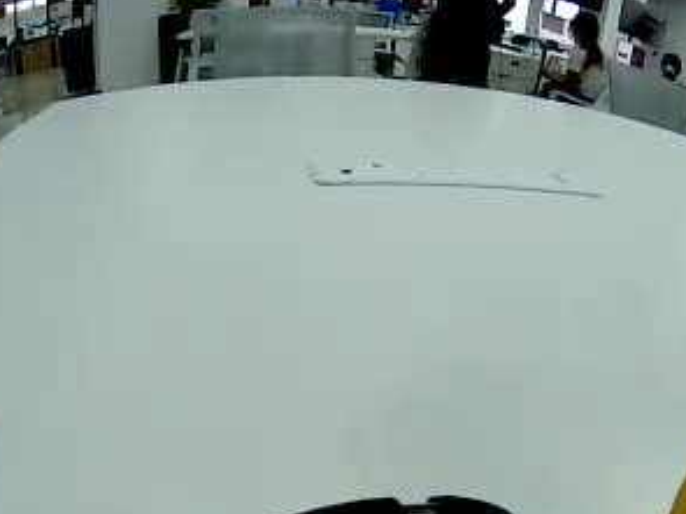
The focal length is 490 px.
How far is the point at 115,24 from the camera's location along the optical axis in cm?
455.2

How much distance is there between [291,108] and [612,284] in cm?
51.2

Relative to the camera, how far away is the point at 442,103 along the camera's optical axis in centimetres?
79.8

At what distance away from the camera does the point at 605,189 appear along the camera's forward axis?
506mm

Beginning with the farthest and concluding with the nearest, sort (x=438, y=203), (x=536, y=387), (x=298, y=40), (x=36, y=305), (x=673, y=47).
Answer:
(x=673, y=47)
(x=298, y=40)
(x=438, y=203)
(x=36, y=305)
(x=536, y=387)

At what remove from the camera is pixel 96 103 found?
0.777m

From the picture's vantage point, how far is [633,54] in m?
3.830

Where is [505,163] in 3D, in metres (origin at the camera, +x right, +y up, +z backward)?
(0.176, 0.109, -0.522)

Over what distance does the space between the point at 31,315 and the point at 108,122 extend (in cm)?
48.0

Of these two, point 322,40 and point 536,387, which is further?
point 322,40

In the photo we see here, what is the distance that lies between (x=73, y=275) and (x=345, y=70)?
55.34 inches

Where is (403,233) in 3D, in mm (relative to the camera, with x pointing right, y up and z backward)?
(42, 17, -345)

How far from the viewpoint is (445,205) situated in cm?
39.5

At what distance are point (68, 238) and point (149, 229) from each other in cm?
6.5

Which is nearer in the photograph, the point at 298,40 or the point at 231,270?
the point at 231,270

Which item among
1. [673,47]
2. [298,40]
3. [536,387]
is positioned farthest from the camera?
[673,47]

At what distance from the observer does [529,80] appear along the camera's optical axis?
3257 millimetres

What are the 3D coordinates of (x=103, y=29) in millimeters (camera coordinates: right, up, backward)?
(-2601, 2608, -4510)

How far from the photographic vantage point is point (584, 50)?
2.857 meters

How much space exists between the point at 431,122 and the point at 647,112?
1.221 metres

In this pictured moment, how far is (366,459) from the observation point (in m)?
0.175

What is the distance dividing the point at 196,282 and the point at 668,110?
1.794 metres

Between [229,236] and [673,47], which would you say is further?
[673,47]
